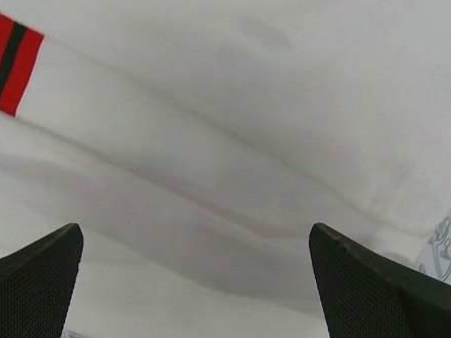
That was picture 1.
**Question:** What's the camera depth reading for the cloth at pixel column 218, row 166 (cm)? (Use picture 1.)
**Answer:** about 20.5 cm

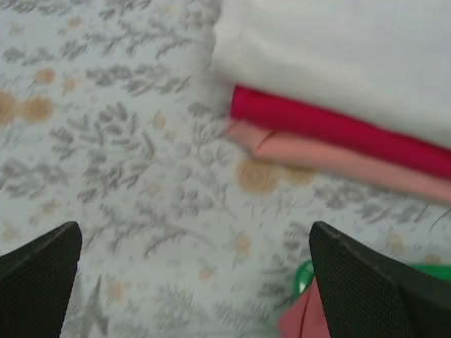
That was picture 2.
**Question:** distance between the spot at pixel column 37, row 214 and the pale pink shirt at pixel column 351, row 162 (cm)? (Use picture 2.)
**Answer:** about 28.3 cm

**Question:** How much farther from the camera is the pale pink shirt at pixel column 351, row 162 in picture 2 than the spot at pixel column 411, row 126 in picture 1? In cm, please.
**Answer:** 16.4 cm

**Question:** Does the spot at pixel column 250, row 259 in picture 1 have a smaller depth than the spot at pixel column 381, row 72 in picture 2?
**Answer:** yes

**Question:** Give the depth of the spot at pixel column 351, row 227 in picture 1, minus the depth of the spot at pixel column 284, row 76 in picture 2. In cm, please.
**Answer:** -11.3 cm

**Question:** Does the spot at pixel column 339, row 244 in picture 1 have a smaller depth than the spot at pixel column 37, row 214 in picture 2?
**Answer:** yes

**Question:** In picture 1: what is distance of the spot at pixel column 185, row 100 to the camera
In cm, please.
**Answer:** about 20.1 cm

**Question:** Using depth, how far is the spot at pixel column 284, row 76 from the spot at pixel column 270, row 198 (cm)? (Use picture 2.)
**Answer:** about 11.2 cm

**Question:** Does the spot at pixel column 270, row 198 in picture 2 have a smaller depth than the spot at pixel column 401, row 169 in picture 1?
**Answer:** no

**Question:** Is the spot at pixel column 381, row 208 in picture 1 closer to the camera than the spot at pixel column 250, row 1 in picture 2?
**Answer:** yes

